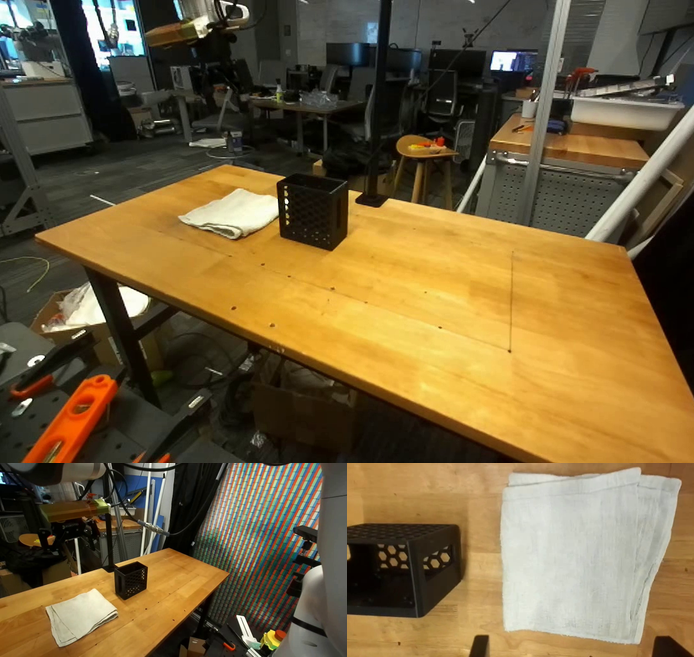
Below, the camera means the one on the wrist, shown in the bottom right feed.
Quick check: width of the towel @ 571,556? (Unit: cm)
Around 20.6 centimeters.
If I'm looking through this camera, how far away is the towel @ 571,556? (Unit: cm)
Around 39.6 centimeters.
